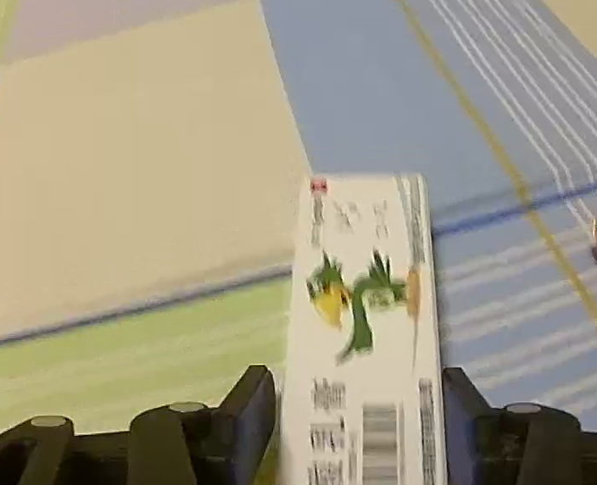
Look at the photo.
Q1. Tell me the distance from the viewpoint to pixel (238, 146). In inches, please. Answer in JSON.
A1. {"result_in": 9.7}

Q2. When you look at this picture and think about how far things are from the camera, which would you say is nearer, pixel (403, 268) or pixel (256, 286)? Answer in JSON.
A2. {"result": "pixel (403, 268)"}

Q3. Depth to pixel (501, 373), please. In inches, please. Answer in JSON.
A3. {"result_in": 7.0}

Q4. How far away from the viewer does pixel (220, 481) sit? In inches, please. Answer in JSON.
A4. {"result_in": 4.1}

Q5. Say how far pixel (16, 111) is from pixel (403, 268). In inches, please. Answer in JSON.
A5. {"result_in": 8.3}

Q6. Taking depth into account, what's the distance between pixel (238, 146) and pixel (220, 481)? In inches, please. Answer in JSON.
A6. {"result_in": 6.4}

